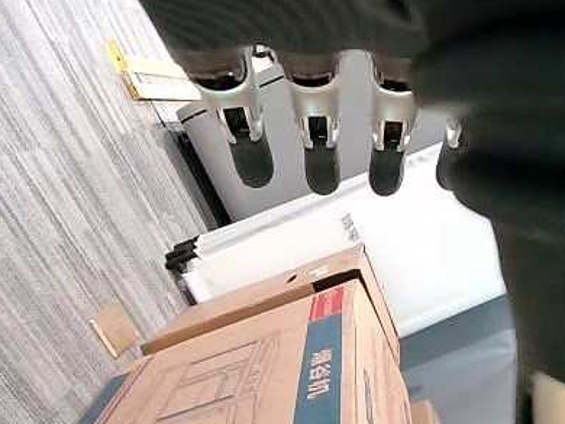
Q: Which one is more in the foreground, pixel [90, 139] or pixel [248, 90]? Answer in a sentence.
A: Between pixel [90, 139] and pixel [248, 90], the one more in the foreground is pixel [248, 90].
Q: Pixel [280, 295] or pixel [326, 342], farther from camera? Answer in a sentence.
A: Ranking pixel [280, 295] and pixel [326, 342] by depth, the farther comes out as pixel [280, 295].
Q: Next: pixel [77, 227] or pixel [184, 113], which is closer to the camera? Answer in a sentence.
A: Looking at pixel [77, 227] and pixel [184, 113], what sits nearer the lens is pixel [77, 227].
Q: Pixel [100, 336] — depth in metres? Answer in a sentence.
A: The depth of pixel [100, 336] is 1.036 m.
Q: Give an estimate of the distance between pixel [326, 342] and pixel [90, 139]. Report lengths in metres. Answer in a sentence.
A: The estimated distance from pixel [90, 139] to pixel [326, 342] is 0.920 m.
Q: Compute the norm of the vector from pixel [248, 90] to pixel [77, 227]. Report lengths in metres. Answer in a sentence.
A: A straight line from pixel [248, 90] to pixel [77, 227] would be 1.101 m long.
